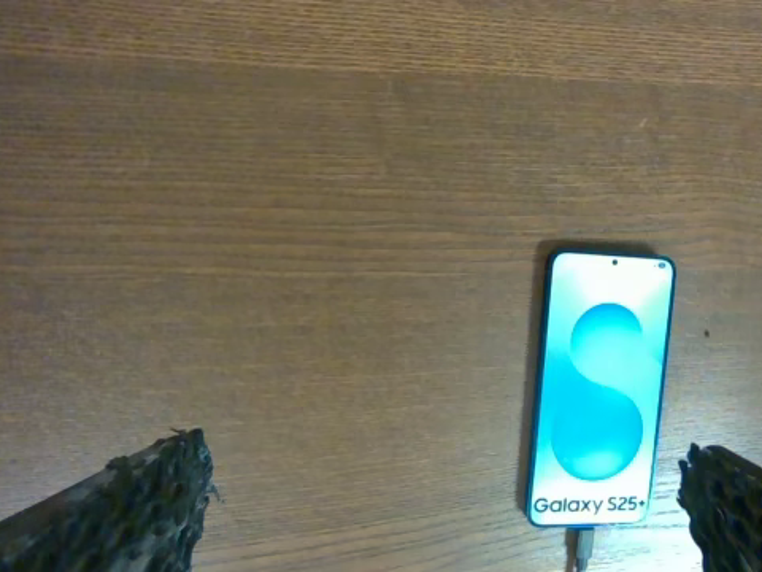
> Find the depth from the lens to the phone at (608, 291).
11.3 inches
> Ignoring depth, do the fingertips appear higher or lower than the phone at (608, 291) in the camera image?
lower
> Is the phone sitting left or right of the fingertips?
right
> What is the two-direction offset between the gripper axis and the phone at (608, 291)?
right 3.4 inches and down 2.2 inches
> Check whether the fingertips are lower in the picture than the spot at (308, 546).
no
